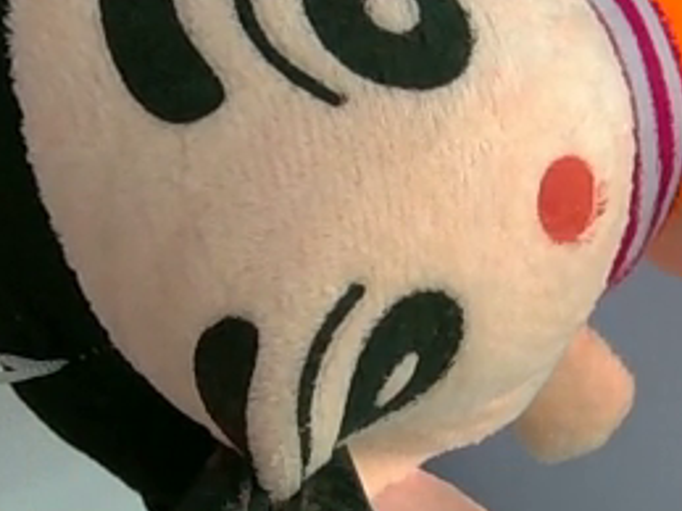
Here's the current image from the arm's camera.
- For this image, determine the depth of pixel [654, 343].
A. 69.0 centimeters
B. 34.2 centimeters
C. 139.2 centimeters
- A. 69.0 centimeters
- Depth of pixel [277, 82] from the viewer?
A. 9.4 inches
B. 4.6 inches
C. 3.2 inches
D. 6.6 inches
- B. 4.6 inches
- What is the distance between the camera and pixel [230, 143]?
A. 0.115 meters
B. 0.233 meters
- A. 0.115 meters
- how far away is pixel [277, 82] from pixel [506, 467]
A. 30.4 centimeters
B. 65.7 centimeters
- B. 65.7 centimeters
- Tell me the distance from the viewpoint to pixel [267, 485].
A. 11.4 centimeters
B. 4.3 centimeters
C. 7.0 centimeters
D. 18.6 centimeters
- A. 11.4 centimeters
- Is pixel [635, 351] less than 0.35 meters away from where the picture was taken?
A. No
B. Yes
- A. No
